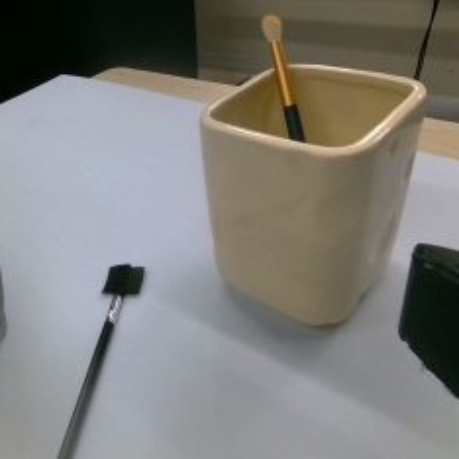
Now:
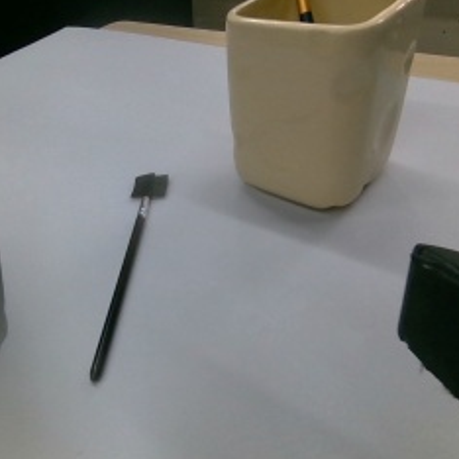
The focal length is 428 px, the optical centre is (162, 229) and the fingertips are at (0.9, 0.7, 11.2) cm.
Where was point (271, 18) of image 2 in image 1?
[248, 126]
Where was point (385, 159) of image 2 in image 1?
[384, 266]
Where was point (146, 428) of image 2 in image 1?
out of view
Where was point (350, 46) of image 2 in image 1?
[335, 170]
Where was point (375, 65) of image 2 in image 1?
[367, 187]
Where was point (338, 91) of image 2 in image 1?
[325, 213]
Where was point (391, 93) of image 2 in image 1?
[389, 204]
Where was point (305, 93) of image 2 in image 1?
[286, 211]
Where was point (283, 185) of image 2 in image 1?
[268, 296]
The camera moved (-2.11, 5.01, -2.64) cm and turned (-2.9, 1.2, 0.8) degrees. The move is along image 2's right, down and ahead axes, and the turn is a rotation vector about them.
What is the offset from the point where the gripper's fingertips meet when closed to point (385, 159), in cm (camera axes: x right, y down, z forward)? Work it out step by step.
Match in image 1: (384, 266)
Lens distortion: small
With the camera's turn undone = (384, 266) rotated by (2.9, -1.2, -0.8) degrees = (372, 241)
Shift in y = 241 - 159 = 82 px
Pixels from centre = 241 - 229 = 12 px
Depth = (focal length × move down - pixels from centre × move ahead) / shift = (428 × 5.01 - 12 × (-2.64)) / 82 = (2144.28 - (-31.68)) / 82 = 2175.96 / 82 = 26.5 cm
Right of the camera ≈ 14.0 cm
Down from the camera ≈ -4.4 cm
From the fingertips = (right, down, depth) - fingertips = (14.0, -4.4, 26.5) - (0.9, 0.7, 11.2) = (13.1, -5.1, 15.3) cm
Between the fingers? no
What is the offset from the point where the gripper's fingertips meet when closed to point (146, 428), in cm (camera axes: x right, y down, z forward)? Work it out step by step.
Match in image 1: out of view, so can't triangulate
Estimated depth ≈ 18.1 cm
Right of the camera = (x - centre x) × depth / focal length = (146 - 162) × 18.1 / 428 = -0.7 cm
Down from the camera = (y - centre y) × depth / focal length = (428 - 229) × 18.1 / 428 = 8.4 cm
From the fingertips = (right, down, depth) - fingertips = (-0.7, 8.4, 18.1) - (0.9, 0.7, 11.2) = (-1.6, 7.7, 6.9) cm
Between the fingers? no
